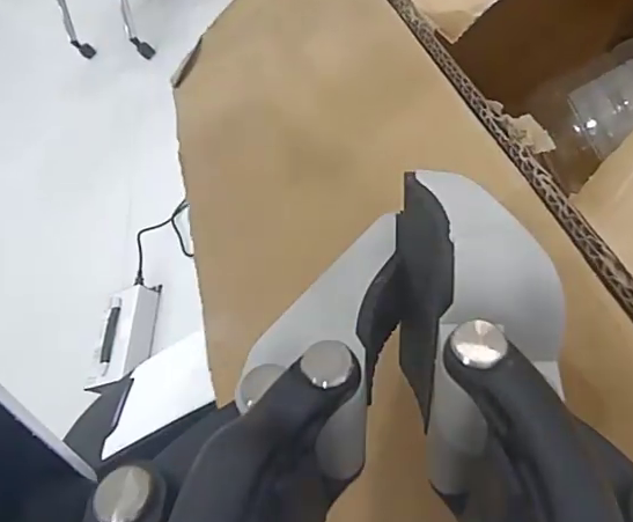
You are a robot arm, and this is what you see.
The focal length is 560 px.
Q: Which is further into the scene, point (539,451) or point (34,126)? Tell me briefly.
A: Point (34,126) lies farther out.
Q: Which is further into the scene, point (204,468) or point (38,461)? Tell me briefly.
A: Point (38,461) lies farther out.
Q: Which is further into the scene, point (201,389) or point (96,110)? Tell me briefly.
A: Point (96,110) lies farther out.
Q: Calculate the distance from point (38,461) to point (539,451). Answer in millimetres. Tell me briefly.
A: I get 619 mm.
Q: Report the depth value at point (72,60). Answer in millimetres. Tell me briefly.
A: The camera is 2339 mm from point (72,60).
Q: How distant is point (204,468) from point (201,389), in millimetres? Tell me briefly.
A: 759 mm
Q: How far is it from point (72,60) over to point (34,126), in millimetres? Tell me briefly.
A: ~312 mm
